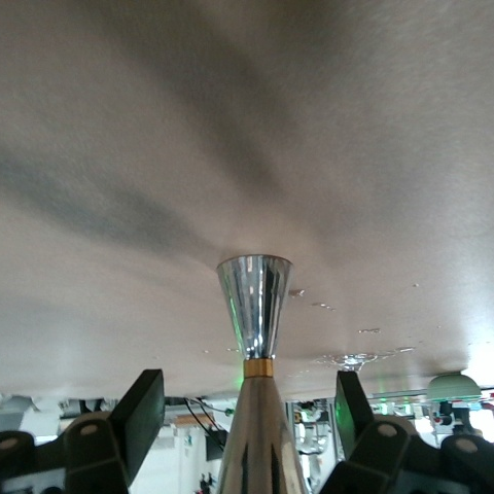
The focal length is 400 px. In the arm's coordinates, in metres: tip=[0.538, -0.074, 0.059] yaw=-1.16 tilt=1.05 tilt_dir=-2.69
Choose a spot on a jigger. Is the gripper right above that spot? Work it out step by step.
Jigger: at (255, 310)
Where the gripper would land: (241, 252)
Offset right in the picture ~ 0.004 m
Offset up in the picture ~ -0.015 m
Picture right, in the arm's axes = (cos(yaw), sin(yaw)) = (cos(-1.16), sin(-1.16)) = (0.399, -0.917)
Picture up, in the arm's axes = (-sin(yaw), cos(yaw)) = (0.917, 0.399)
Move = offset right * picture right + offset up * picture up = 0.004 * (0.399, -0.917) + (-0.015) * (0.917, 0.399) = (-0.012, -0.010) m
Goal = tip + move = (0.538, -0.074) + (-0.012, -0.010) = (0.526, -0.084) m
Length of the move = sqrt((-0.012)**2 + (-0.010)**2) = 0.016 m
Lined up (within 0.02 m)? 0.016 < 0.02, so yes
